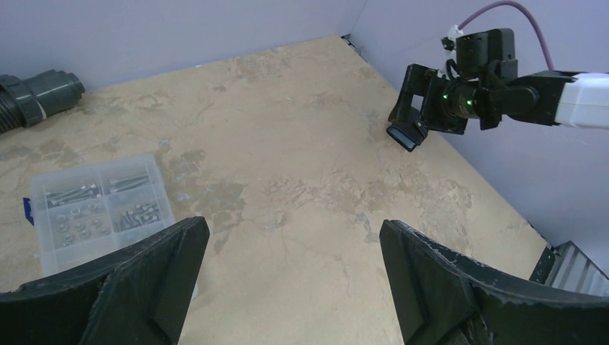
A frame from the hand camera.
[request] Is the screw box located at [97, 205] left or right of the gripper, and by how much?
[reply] Roughly 24.5 centimeters left.
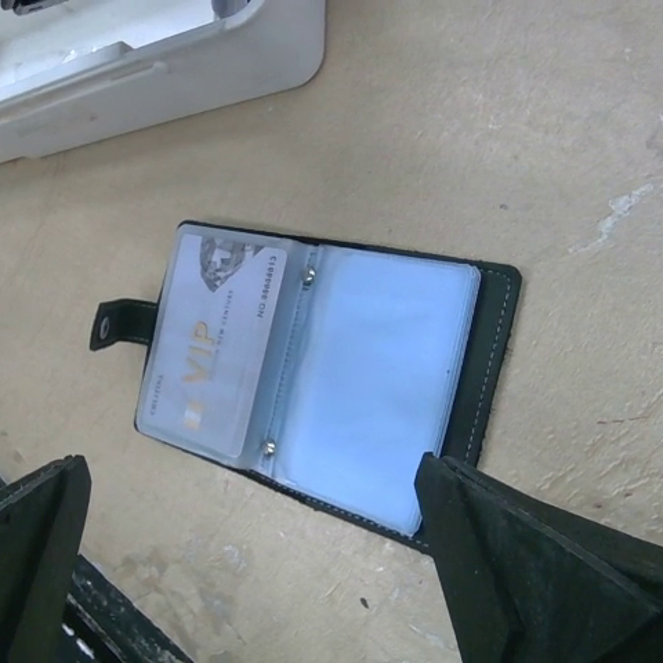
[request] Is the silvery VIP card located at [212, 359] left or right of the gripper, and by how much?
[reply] Roughly 1.9 centimeters left.
